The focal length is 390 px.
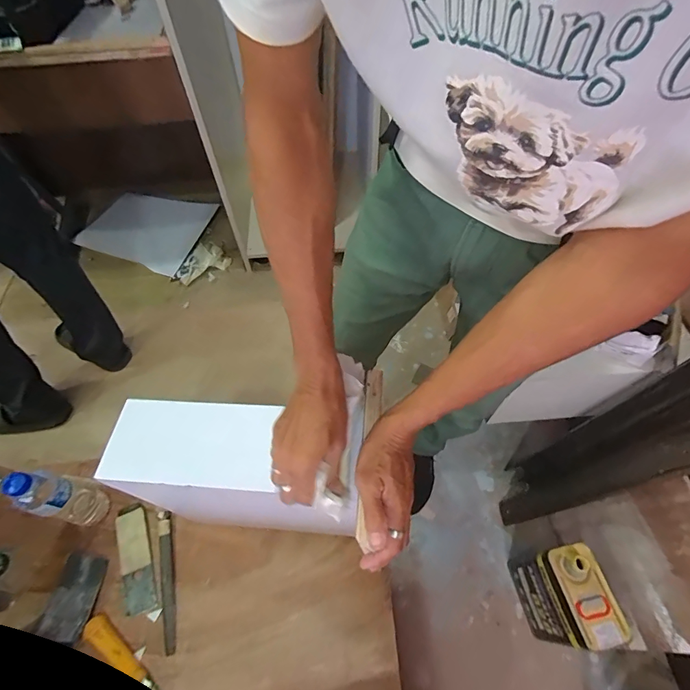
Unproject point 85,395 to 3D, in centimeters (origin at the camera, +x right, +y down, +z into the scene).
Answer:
(-83.1, 16.1, 124.9)

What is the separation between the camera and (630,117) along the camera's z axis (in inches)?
6.47

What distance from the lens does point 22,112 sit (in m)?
1.054

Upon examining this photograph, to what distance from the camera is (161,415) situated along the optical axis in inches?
20.29

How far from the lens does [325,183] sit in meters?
0.353

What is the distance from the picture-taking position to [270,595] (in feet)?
2.188

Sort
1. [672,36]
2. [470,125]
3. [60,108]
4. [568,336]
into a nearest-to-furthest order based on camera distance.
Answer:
[672,36]
[470,125]
[568,336]
[60,108]

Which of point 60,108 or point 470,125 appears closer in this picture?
point 470,125

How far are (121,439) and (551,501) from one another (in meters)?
0.880

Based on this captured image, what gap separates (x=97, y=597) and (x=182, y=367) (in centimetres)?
78.5

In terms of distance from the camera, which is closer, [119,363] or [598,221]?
[598,221]

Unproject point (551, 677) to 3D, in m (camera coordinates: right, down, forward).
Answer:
(0.492, 0.793, 0.928)

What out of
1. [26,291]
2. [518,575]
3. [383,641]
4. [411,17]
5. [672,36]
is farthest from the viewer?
[26,291]

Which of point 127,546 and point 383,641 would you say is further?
point 127,546

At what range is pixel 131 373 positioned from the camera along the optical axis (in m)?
1.313

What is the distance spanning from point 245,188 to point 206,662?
152.1 centimetres

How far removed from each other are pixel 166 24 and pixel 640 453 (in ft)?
4.484

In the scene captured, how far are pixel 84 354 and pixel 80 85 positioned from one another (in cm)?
78.6

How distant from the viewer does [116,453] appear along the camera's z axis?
0.486m

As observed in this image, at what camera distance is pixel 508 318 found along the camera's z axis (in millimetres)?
314

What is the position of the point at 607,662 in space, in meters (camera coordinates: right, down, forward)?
(0.661, 0.801, 0.982)

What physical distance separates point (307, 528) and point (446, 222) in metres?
0.579

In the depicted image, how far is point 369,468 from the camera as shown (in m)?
0.400
